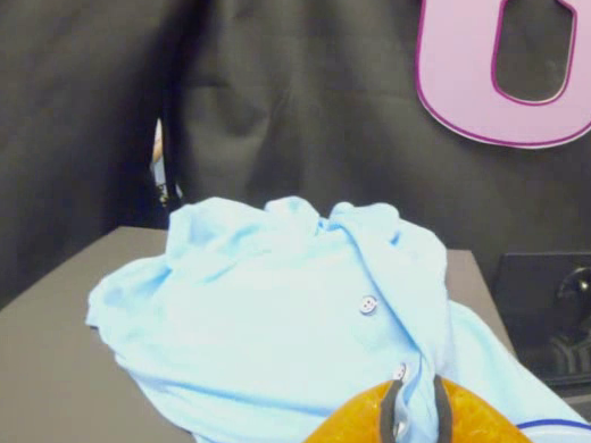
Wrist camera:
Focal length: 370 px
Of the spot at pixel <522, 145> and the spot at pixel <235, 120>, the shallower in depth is the spot at pixel <522, 145>.
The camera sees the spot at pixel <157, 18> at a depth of 38.4 cm.
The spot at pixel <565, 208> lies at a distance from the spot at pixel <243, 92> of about 53.6 cm.
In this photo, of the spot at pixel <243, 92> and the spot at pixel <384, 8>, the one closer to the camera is the spot at pixel <384, 8>.
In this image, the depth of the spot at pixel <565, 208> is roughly 46.4 cm.
